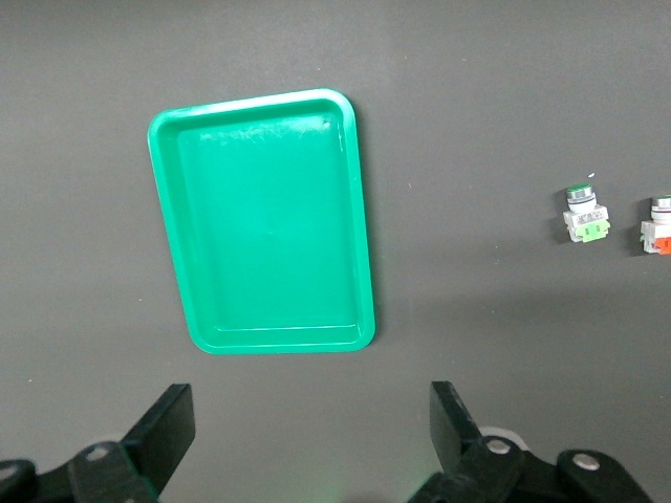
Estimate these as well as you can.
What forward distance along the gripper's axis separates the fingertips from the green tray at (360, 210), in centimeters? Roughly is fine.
Approx. 33 centimetres.
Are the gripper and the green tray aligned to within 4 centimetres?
nope
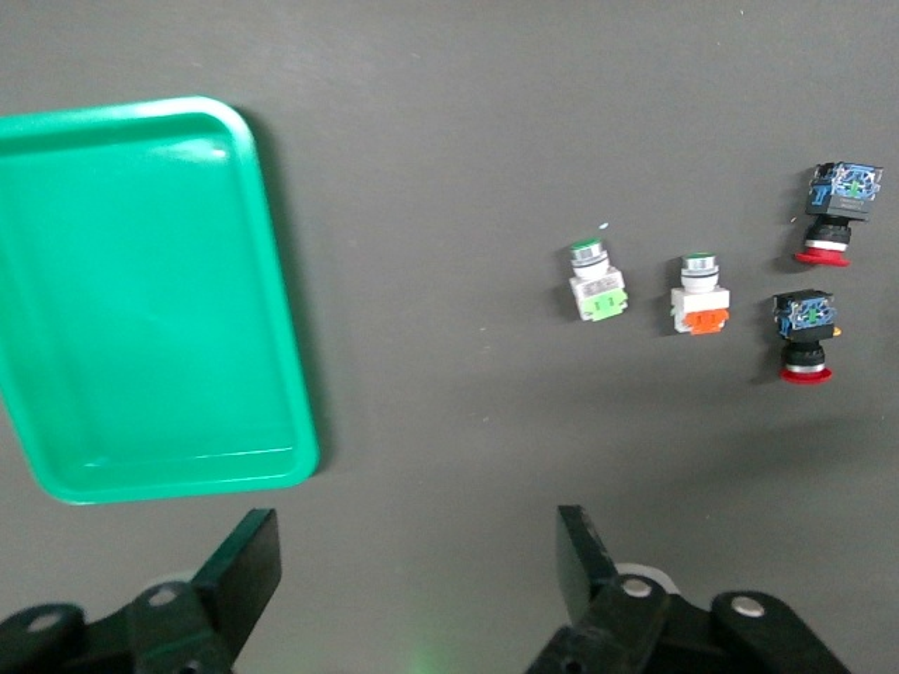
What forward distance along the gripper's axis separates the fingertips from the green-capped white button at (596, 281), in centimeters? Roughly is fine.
Approx. 28 centimetres.
